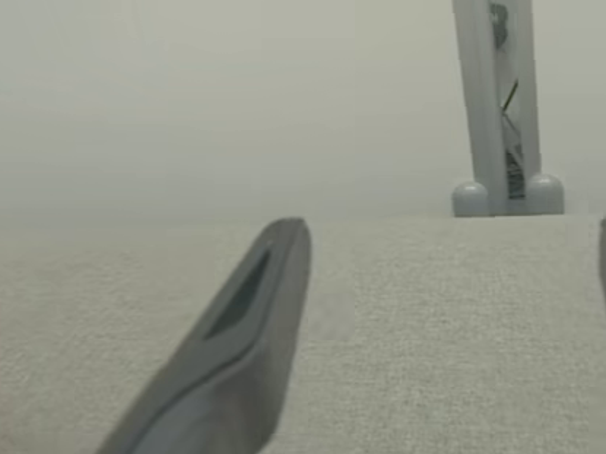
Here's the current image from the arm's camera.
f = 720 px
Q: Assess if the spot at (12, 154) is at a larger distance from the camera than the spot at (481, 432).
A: yes
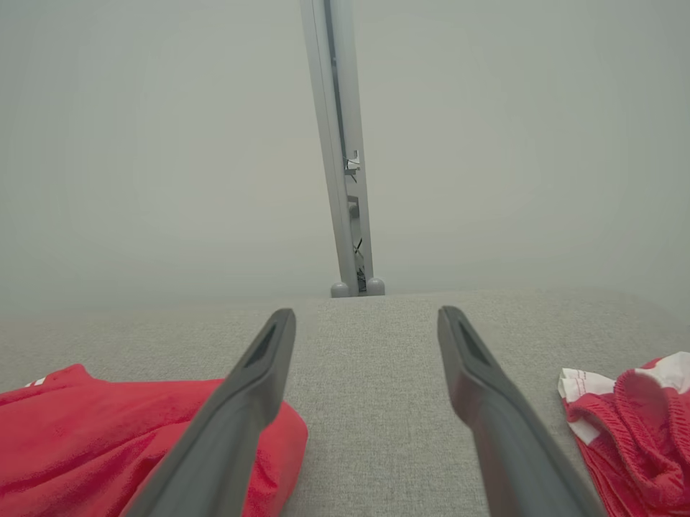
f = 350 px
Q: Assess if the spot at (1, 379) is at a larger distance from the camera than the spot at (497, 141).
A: no
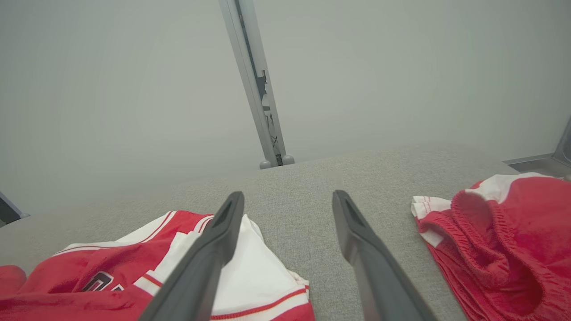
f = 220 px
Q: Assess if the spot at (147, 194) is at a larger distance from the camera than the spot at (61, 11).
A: no
